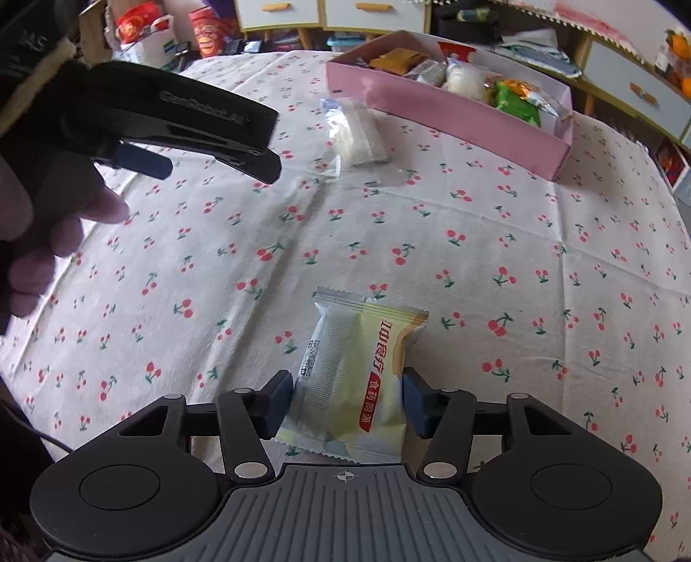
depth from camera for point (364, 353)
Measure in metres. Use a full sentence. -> The range from the camera to point (364, 353) is 0.125 metres.
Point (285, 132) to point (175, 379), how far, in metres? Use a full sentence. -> Going straight from point (285, 132) to point (175, 379) covers 0.230 metres.
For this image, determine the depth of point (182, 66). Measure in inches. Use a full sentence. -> The distance between the lens and point (182, 66) is 46.3 inches.
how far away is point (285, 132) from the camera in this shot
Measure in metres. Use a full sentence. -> From where the picture was taken, point (285, 132) is about 0.268 metres away.
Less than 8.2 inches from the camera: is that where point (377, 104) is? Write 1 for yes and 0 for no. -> 0
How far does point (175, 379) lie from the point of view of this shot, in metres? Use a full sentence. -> The distance from the camera to point (175, 379) is 0.161 metres.
